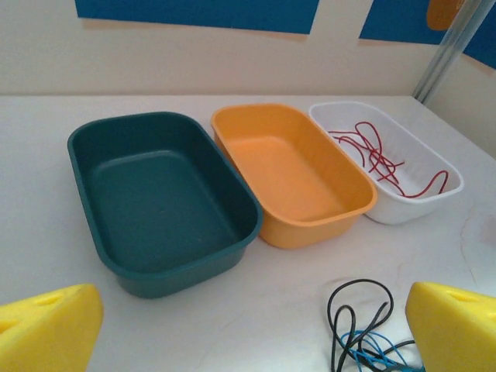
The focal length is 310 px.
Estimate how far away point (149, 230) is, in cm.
35.4
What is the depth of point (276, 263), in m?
0.355
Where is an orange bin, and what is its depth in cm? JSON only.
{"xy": [311, 189], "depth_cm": 45.6}
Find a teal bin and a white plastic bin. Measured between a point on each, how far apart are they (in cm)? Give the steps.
Teal bin: pixel (174, 216), depth: about 37.6 cm
White plastic bin: pixel (393, 209), depth: about 40.0 cm
Offset across the image: about 28.2 cm
Depth offset = 40.0 - 37.6 = 2.4 cm
Straight-line distance = sqrt(offset across the image^2 + depth offset^2) = sqrt(28.2^2 + 2.4^2) = 28.3 cm
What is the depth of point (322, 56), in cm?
65.5
